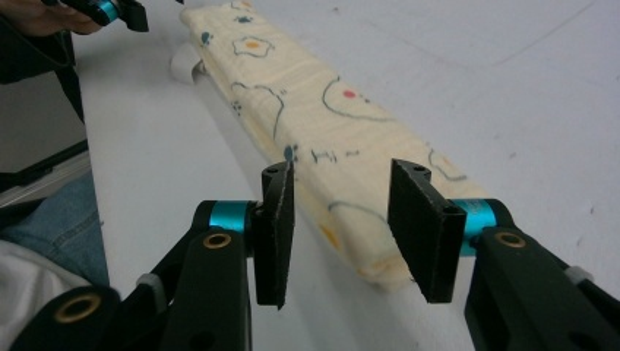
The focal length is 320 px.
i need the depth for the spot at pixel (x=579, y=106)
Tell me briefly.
The camera is 0.179 m from the spot at pixel (x=579, y=106).
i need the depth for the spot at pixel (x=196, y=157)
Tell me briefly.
The camera is 0.227 m from the spot at pixel (x=196, y=157).
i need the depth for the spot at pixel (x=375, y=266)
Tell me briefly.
The camera is 0.116 m from the spot at pixel (x=375, y=266).
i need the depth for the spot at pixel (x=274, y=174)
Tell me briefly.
The camera is 0.098 m from the spot at pixel (x=274, y=174).
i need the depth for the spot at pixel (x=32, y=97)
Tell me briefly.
The camera is 1.638 m from the spot at pixel (x=32, y=97).
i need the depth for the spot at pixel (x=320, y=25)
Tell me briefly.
The camera is 0.298 m from the spot at pixel (x=320, y=25).
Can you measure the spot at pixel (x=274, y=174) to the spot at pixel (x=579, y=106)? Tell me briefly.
Around 0.187 m.
